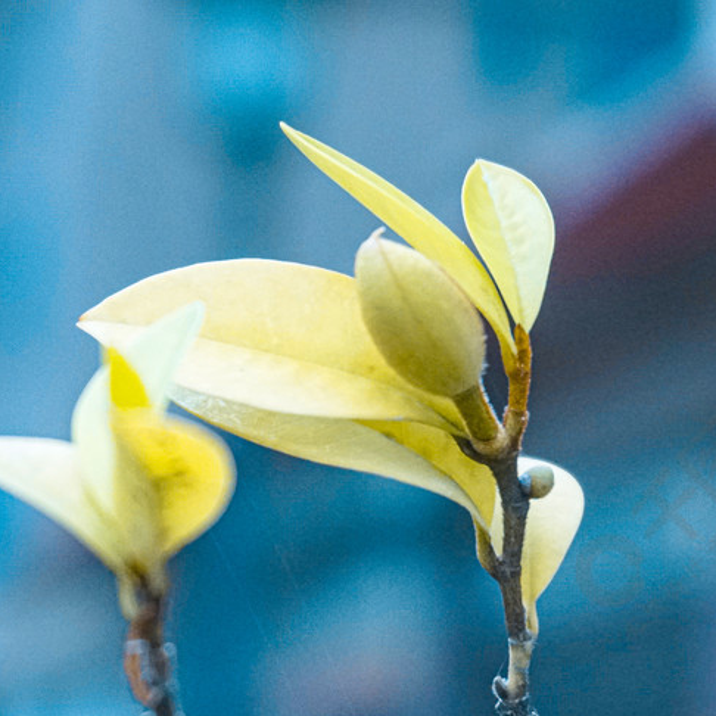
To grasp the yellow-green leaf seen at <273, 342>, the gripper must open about 21 mm.
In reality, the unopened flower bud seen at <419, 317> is 13 mm wide.
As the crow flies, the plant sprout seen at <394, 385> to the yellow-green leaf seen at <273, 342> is 19 mm.
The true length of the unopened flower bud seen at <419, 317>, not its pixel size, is 23 mm.
